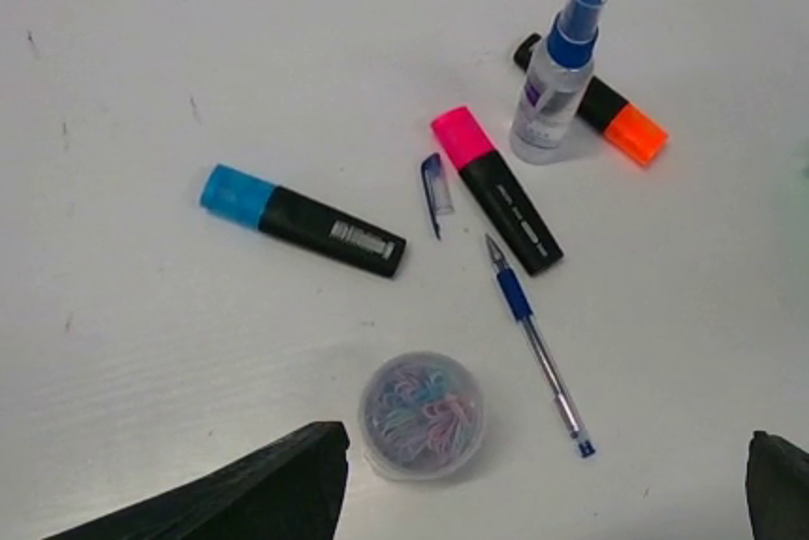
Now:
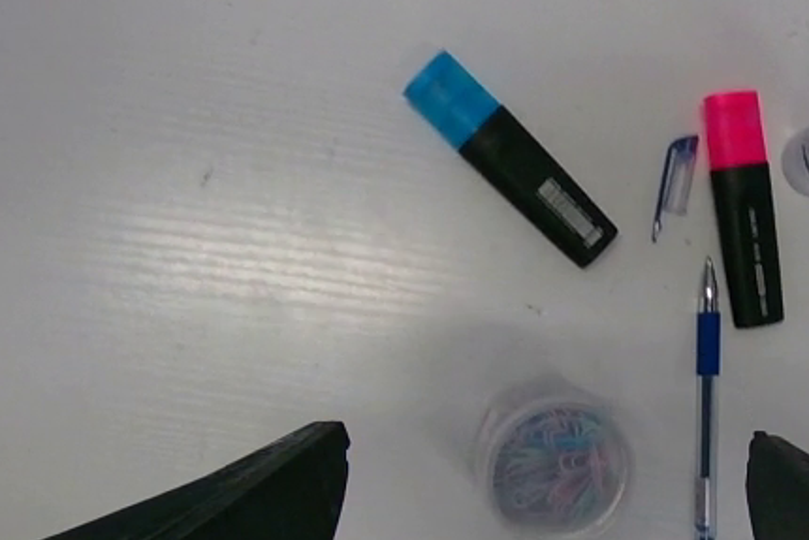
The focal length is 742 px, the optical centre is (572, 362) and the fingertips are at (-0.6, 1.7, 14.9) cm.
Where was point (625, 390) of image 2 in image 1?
[465, 355]
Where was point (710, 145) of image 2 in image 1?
[449, 155]
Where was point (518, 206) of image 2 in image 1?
[321, 252]
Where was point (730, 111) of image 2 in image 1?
[452, 125]
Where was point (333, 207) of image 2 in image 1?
[180, 310]
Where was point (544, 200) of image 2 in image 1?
[338, 237]
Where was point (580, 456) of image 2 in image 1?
[440, 403]
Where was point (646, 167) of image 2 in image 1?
[410, 190]
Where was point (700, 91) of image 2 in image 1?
[426, 122]
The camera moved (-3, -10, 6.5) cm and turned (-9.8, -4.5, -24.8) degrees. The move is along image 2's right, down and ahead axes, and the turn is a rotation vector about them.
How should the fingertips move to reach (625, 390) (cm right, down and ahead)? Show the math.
Same point in image 1: (465, 355)
Lens distortion: small
With the camera's turn undone = (465, 355) rotated by (9.8, 4.5, 24.8) degrees = (561, 198)
Parallax in y = 198 - 390 = -192 px
Pixels from centre = 198 - 362 = -164 px
Depth = (focal length * move down - pixels from centre * move ahead) / parallax = (742 * (-10) - (-164) * 6.5) / (-192) = (-7420 - (-1066)) / (-192) = -6354 / (-192) = 33.1 cm
Right of the camera = (x - centre x) * depth / focal length = (625 - 572) * 33.1 / 742 = 2.4 cm
Down from the camera = (y - centre y) * depth / focal length = (390 - 362) * 33.1 / 742 = 1.2 cm
From the fingertips = (right, down, depth) - fingertips = (2.4, 1.2, 33.1) - (-0.6, 1.7, 14.9) = (3.0, -0.5, 18.2) cm
Would closing now pinch that exact spot? no
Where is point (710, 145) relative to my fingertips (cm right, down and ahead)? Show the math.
Same point in image 1: (449, 155)
Lens distortion: small
With the camera's turn undone = (449, 155) rotated by (9.8, 4.5, 24.8) degrees = (632, -8)
Parallax in y = -8 - 145 = -153 px
Pixels from centre = -8 - 362 = -370 px
Depth = (focal length * move down - pixels from centre * move ahead) / parallax = (742 * (-10) - (-370) * 6.5) / (-153) = (-7420 - (-2405)) / (-153) = -5015 / (-153) = 32.8 cm
Right of the camera = (x - centre x) * depth / focal length = (710 - 572) * 32.8 / 742 = 6.1 cm
Down from the camera = (y - centre y) * depth / focal length = (145 - 362) * 32.8 / 742 = -9.6 cm
From the fingertips = (right, down, depth) - fingertips = (6.1, -9.6, 32.8) - (-0.6, 1.7, 14.9) = (6.7, -11.3, 17.9) cm
Would closing now pinch that exact spot? no
